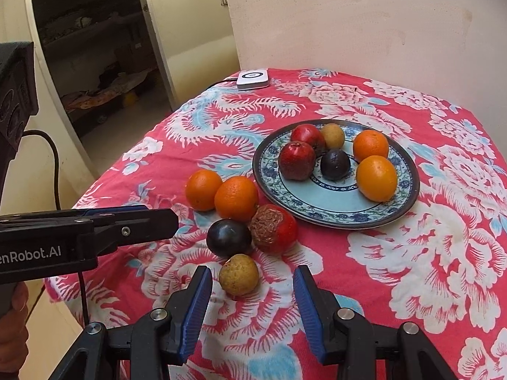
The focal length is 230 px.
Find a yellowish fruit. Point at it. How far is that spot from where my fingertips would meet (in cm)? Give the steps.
Where the fingertips would meet: at (256, 275), depth ≈ 12.9 cm
Yellowish fruit: at (239, 275), depth ≈ 12.1 cm
Ahead = object depth - fingertip depth = 12.1 - 12.9 = -0.8 cm
Right of the fingertips ≈ -0.9 cm
Down from the fingertips ≈ -0.3 cm
Distance = sqrt(ahead^2 + right^2 + down^2) = sqrt((-0.8)^2 + (-0.9)^2 + (-0.3)^2) = 1.2 cm
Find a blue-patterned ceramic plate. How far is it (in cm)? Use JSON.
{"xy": [317, 200], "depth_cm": 17.0}
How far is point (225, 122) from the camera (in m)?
0.286
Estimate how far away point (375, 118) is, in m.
0.260
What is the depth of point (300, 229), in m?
0.158
